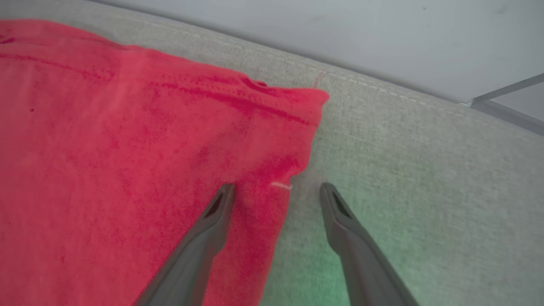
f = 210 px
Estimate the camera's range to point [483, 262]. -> I'd estimate 0.125 metres.
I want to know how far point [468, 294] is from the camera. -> Roughly 0.121 metres.
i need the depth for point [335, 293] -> Around 0.115 metres.
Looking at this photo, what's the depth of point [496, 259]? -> Approximately 0.127 metres.
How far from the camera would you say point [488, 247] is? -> It's 0.127 metres away.
